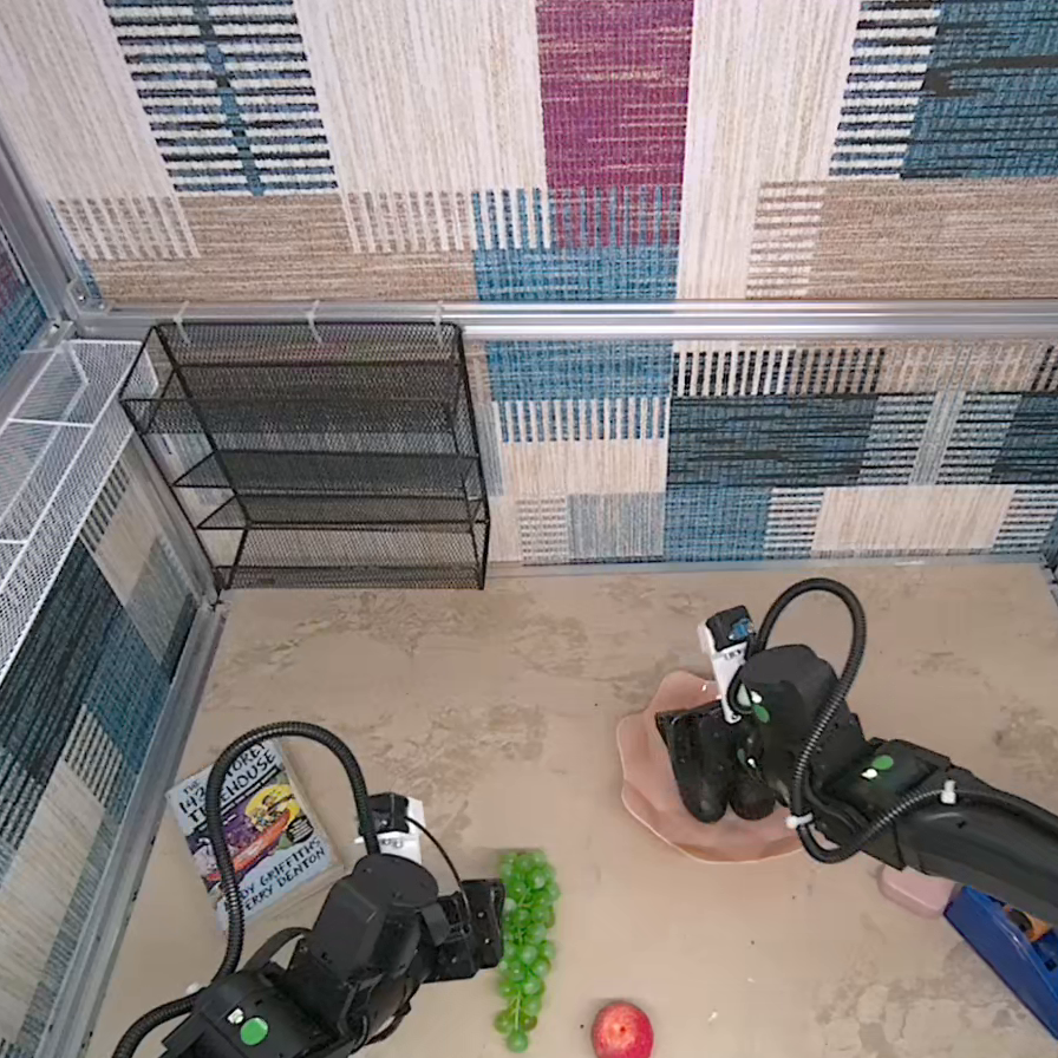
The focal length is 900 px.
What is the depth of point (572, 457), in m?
1.139
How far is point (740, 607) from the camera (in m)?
0.755
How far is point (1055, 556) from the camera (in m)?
1.256
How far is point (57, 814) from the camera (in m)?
0.925
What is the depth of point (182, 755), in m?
1.064
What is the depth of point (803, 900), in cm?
93.3
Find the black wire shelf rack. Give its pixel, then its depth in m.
(305, 456), 1.129 m
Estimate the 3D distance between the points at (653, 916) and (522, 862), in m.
0.146
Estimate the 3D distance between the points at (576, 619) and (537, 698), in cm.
13.8
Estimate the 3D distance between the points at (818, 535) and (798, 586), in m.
0.570
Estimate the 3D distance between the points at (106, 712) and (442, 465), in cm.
49.1
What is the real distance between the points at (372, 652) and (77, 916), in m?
0.434
